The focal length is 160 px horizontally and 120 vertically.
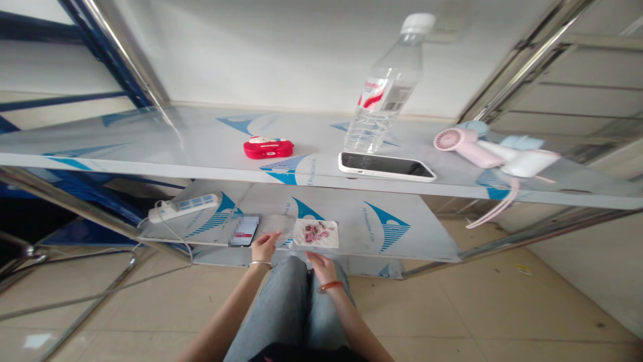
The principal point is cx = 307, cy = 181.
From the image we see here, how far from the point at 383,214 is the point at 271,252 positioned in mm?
530

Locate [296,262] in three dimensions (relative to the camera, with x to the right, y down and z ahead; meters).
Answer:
(-0.036, 0.358, 0.534)

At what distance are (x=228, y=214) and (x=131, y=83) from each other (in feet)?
2.28

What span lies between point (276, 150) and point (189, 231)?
23.57 inches

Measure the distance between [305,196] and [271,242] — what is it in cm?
40.2

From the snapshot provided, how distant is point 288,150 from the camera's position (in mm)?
294

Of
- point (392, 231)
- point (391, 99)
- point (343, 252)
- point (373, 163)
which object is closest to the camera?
point (391, 99)

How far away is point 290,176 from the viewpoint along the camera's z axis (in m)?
0.26

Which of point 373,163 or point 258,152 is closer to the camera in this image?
point 258,152

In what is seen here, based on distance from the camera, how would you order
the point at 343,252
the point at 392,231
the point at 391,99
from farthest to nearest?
1. the point at 392,231
2. the point at 343,252
3. the point at 391,99

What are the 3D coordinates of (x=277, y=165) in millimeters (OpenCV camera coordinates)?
(-49, -37, 268)

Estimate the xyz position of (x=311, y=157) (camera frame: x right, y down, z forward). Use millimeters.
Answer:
(7, -62, 298)

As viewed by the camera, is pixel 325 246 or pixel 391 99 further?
pixel 325 246

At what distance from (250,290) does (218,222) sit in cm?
39.5

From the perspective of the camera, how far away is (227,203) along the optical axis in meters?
0.72

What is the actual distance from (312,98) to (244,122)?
298 millimetres

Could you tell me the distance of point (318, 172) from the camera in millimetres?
257

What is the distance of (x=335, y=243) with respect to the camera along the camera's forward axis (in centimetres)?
58.9

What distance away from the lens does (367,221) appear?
0.68 m

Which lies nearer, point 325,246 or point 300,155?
point 300,155

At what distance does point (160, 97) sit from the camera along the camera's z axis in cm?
59.2

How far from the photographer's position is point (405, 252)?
56.0 cm

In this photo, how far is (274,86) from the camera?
0.59m
